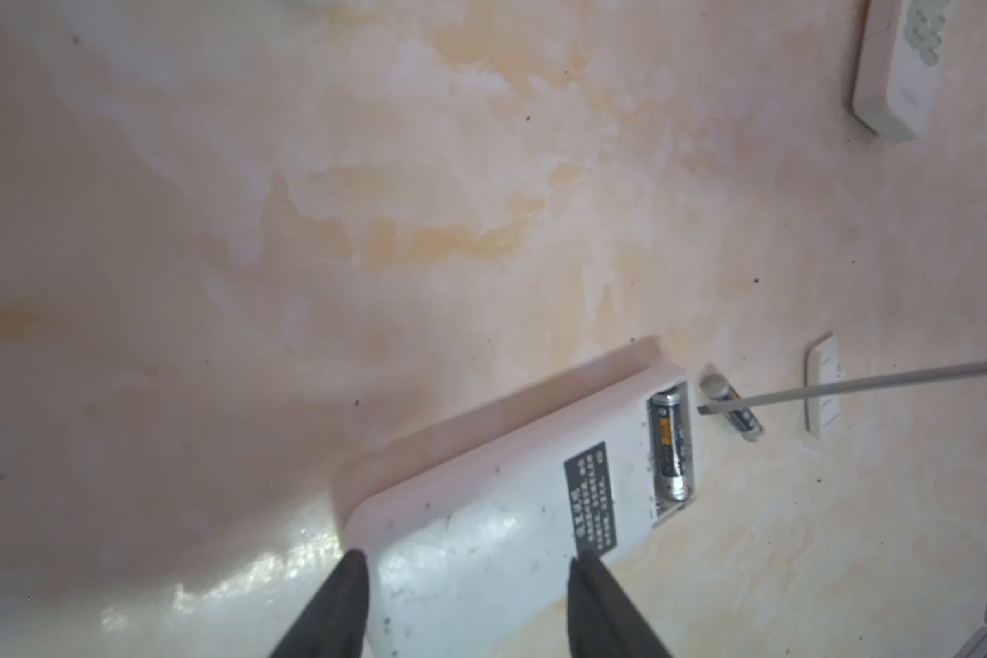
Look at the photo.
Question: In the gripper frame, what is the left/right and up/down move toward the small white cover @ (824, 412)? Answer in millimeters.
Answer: 202mm right and 55mm down

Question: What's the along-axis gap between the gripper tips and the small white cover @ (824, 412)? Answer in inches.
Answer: 5.1in

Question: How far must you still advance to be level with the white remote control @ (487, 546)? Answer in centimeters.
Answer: 2.0cm

